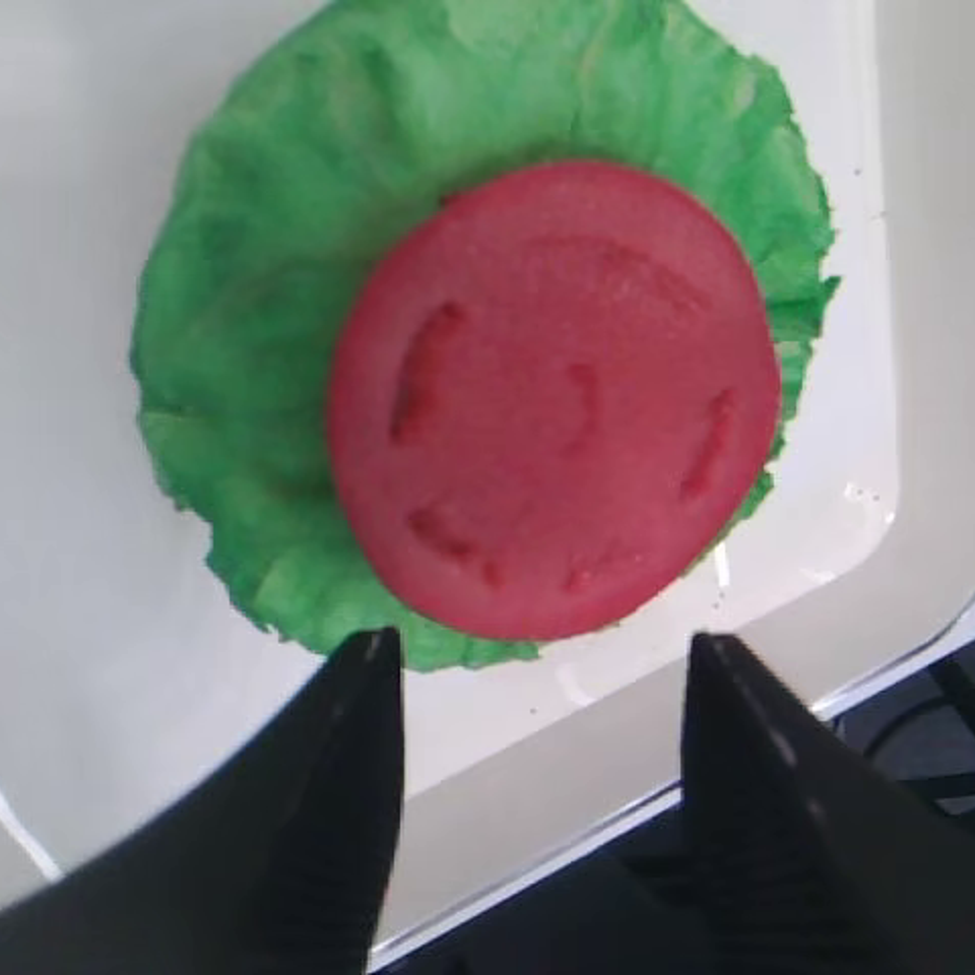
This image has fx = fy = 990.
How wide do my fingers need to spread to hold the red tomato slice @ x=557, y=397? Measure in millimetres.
79mm
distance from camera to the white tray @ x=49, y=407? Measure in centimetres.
16cm
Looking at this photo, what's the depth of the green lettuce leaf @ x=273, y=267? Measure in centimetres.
14cm
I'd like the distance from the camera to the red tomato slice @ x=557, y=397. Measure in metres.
0.16m
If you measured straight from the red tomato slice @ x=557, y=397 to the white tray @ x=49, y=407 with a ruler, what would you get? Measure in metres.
0.08m
